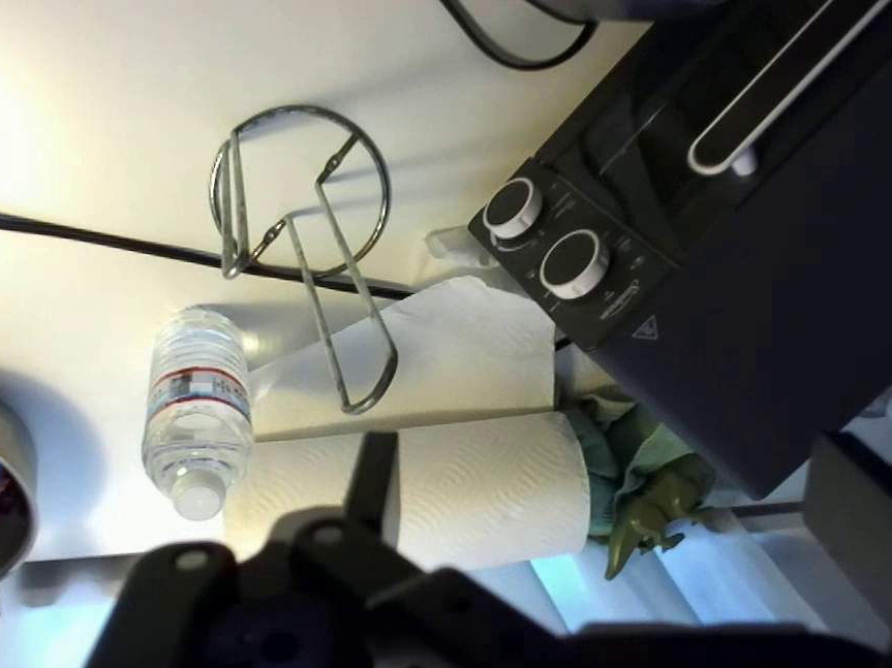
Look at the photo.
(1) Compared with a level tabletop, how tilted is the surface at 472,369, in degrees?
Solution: 5
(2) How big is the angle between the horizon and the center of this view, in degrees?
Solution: 59
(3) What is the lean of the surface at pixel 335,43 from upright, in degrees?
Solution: 90
